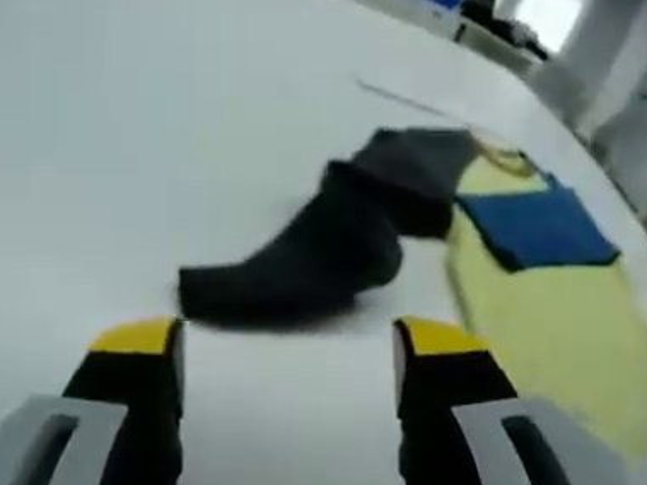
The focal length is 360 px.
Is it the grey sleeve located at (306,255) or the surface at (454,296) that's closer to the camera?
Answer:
the grey sleeve located at (306,255)
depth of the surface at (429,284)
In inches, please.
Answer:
approximately 9.2 inches
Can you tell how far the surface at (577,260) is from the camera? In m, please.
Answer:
approximately 0.335 meters
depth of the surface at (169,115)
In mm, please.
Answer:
approximately 242 millimeters
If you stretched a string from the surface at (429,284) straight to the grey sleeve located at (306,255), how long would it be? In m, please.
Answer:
approximately 0.095 meters
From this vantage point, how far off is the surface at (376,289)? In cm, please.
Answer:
approximately 21.5 centimeters
